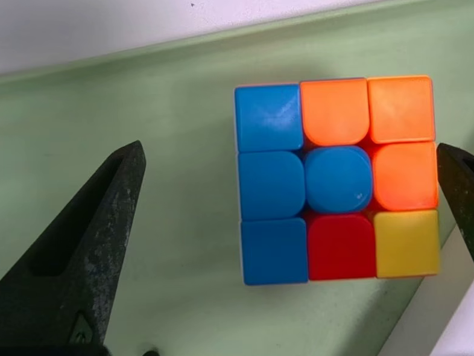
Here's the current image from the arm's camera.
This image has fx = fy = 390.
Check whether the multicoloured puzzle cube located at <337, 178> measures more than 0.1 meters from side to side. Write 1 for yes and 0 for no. 0
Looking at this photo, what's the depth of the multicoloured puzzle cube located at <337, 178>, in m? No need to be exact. 0.11 meters
